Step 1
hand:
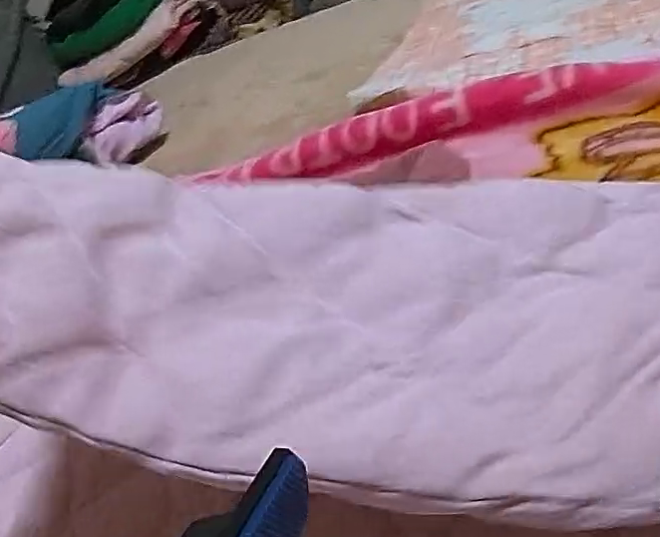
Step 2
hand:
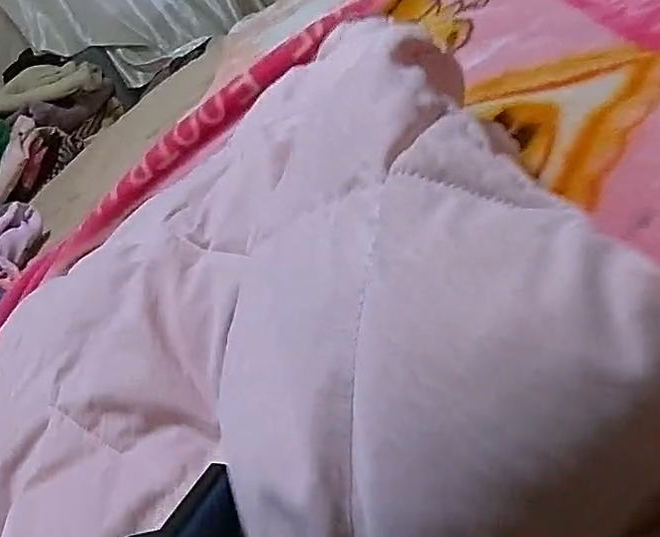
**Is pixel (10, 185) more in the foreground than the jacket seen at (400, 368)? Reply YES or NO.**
NO

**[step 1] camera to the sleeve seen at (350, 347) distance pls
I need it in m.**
0.219 metres

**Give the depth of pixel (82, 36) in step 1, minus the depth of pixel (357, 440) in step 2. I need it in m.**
1.881 metres

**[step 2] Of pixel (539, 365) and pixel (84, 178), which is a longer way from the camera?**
pixel (84, 178)

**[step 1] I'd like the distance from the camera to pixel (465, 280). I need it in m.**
0.236 metres

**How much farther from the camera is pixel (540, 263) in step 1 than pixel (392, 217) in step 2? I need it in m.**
0.129 metres

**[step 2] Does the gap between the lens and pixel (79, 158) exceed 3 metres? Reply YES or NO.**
NO

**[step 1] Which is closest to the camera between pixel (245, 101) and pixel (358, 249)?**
pixel (358, 249)

